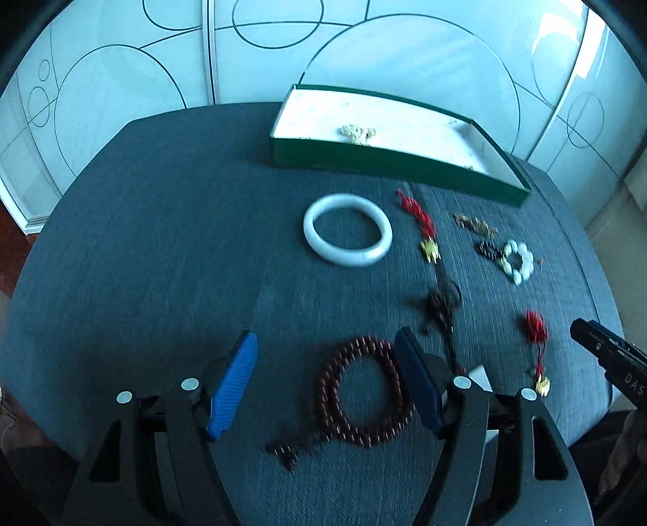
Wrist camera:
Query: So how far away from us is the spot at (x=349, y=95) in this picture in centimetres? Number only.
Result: 32.9
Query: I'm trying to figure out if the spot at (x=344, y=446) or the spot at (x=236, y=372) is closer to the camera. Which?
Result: spot at (x=236, y=372)
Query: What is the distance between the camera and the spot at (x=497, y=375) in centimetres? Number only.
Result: 13.9
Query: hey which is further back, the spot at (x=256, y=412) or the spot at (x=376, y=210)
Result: spot at (x=376, y=210)
